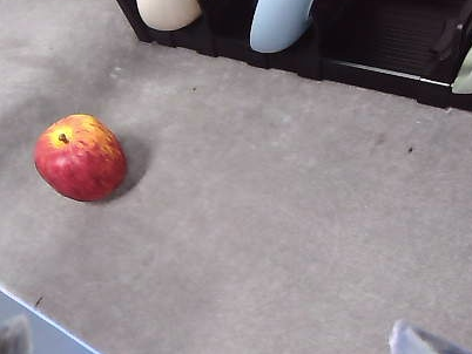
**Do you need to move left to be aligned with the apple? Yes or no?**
yes

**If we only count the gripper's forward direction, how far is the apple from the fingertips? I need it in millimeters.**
318 millimeters

